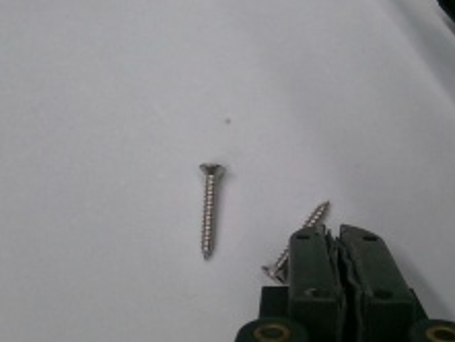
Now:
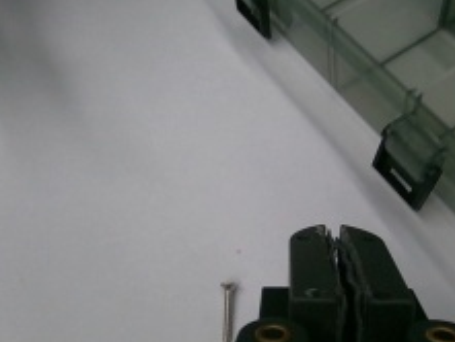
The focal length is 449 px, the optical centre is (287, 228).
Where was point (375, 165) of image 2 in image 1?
[442, 0]
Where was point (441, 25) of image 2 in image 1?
out of view
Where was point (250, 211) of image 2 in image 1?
[247, 64]
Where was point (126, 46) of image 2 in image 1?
out of view
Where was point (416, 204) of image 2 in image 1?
out of view
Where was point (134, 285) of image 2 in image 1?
[72, 164]
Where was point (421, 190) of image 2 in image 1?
out of view
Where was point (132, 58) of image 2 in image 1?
out of view
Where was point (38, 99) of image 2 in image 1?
out of view
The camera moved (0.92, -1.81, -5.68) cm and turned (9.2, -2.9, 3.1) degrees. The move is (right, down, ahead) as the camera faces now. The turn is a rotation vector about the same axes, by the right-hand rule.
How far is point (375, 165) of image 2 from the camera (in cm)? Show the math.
Same point in image 1: (442, 0)
Lens distortion: small
With the camera's turn undone = (442, 0) rotated by (-9.2, 2.9, -3.1) degrees = (447, 73)
Parallax in y = 73 - 165 = -92 px
Pixels from centre = 73 - 228 = -155 px
Depth = (focal length × move down - pixels from centre × move ahead) / parallax = (449 × (-1.81) - (-155) × (-5.68)) / (-92) = (-812.69 - 880.4) / (-92) = -1693.09 / (-92) = 18.4 cm
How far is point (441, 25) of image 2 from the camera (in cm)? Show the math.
Same point in image 1: out of view, so can't triangulate
Depth ≈ 21.2 cm
